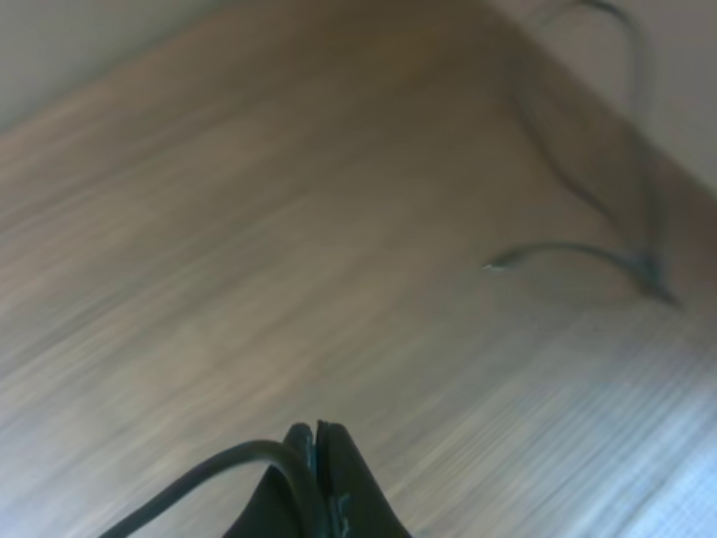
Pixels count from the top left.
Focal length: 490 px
Pixel (330, 478) — depth?
A. 7.2 centimeters B. 1.5 centimeters C. 3.3 centimeters
=> A
I want to know how far pixel (507, 45) is from the camera.
A. 28.5 centimeters B. 57.1 centimeters
=> B
Pixel (342, 66) vs pixel (472, 368): is the first one farther from the camera?
A. Yes B. No
=> A
distance camera pixel (471, 304)
A. 75.6 centimeters B. 27.9 centimeters C. 45.9 centimeters D. 124.6 centimeters
=> C
Report the depth value at pixel (602, 147).
A. 93.5 centimeters B. 30.5 centimeters C. 53.4 centimeters D. 163.8 centimeters
=> C
